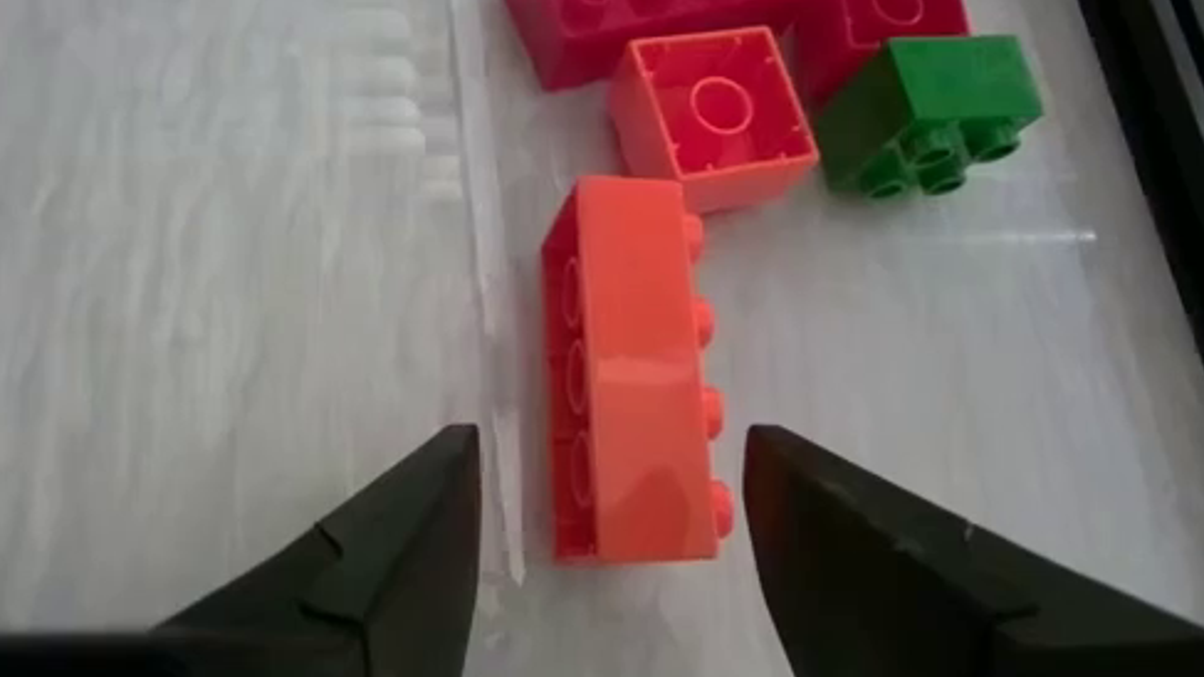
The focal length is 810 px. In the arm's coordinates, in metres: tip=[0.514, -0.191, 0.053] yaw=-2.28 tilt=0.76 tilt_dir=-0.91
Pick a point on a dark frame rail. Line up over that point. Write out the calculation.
Dark frame rail: pixel (1200, 151)
Going straight down, the gripper lands at: (563, 503)
Gap right in the picture ≈ 0.169 m
Gap up in the picture ≈ 0.096 m
Picture right, in the arm's axes = (cos(yaw), sin(yaw)) = (cos(-2.28), sin(-2.28)) = (-0.651, -0.759)
Picture up, in the arm's axes = (-sin(yaw), cos(yaw)) = (0.759, -0.651)
Move = gap right * picture right + gap up * picture up = 0.169 * (-0.651, -0.759) + 0.096 * (0.759, -0.651) = (-0.037, -0.191) m
Goal = tip + move = (0.514, -0.191) + (-0.037, -0.191) = (0.477, -0.382) m
Length of the move = sqrt((-0.037)^2 + (-0.191)^2) = 0.195 m
Lined up already (within 0.02 m)? 0.195 >= 0.02, so no
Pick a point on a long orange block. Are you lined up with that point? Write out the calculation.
Long orange block: pixel (631, 384)
Going straight down, the gripper lands at: (563, 503)
Gap right in the picture ≈ 0.008 m
Gap up in the picture ≈ 0.018 m
Picture right, in the arm's axes = (cos(yaw), sin(yaw)) = (cos(-2.28), sin(-2.28)) = (-0.651, -0.759)
Picture up, in the arm's axes = (-sin(yaw), cos(yaw)) = (0.759, -0.651)
Move = gap right * picture right + gap up * picture up = 0.008 * (-0.651, -0.759) + 0.018 * (0.759, -0.651) = (0.008, -0.018) m
Goal = tip + move = (0.514, -0.191) + (0.008, -0.018) = (0.522, -0.209) m
Length of the move = sqrt(0.008^2 + (-0.018)^2) = 0.01970 m
Lined up (within 0.02 m)? 0.01970 < 0.02, so yes
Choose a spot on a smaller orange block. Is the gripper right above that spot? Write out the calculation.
Smaller orange block: pixel (723, 114)
Going straight down, the gripper lands at: (563, 503)
Gap right in the picture ≈ 0.033 m
Gap up in the picture ≈ 0.081 m
Picture right, in the arm's axes = (cos(yaw), sin(yaw)) = (cos(-2.28), sin(-2.28)) = (-0.651, -0.759)
Picture up, in the arm's axes = (-sin(yaw), cos(yaw)) = (0.759, -0.651)
Move = gap right * picture right + gap up * picture up = 0.033 * (-0.651, -0.759) + 0.081 * (0.759, -0.651) = (0.040, -0.078) m
Goal = tip + move = (0.514, -0.191) + (0.040, -0.078) = (0.554, -0.269) m
Length of the move = sqrt(0.040^2 + (-0.078)^2) = 0.088 m
Lined up (within 0.02 m)? 0.088 >= 0.02, so no
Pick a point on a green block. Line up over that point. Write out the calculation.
Green block: pixel (933, 114)
Going straight down, the gripper lands at: (563, 503)
Gap right in the picture ≈ 0.073 m
Gap up in the picture ≈ 0.079 m
Picture right, in the arm's axes = (cos(yaw), sin(yaw)) = (cos(-2.28), sin(-2.28)) = (-0.651, -0.759)
Picture up, in the arm's axes = (-sin(yaw), cos(yaw)) = (0.759, -0.651)
Move = gap right * picture right + gap up * picture up = 0.073 * (-0.651, -0.759) + 0.079 * (0.759, -0.651) = (0.012, -0.107) m
Goal = tip + move = (0.514, -0.191) + (0.012, -0.107) = (0.526, -0.298) m
Length of the move = sqrt(0.012^2 + (-0.107)^2) = 0.108 m
Lined up already (within 0.02 m)? 0.108 >= 0.02, so no
